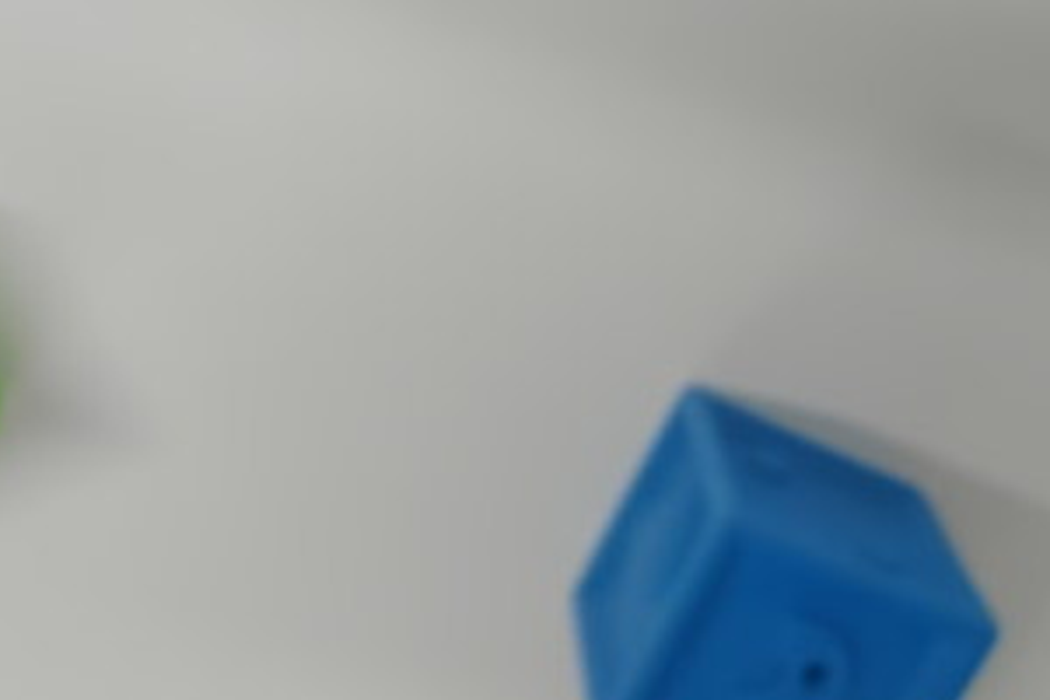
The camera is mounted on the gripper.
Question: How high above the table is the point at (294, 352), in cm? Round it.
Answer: 0

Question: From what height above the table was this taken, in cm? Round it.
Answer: 33

